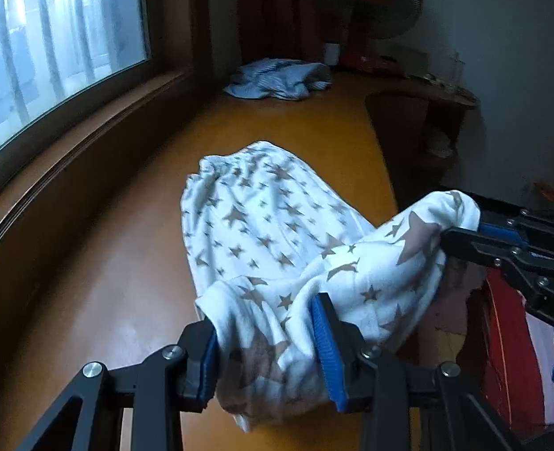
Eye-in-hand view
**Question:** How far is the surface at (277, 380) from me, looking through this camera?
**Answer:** Roughly 10.5 cm

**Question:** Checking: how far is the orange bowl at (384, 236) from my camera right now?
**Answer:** No orange bowl visible

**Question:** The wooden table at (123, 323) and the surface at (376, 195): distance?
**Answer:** Roughly 34.4 cm

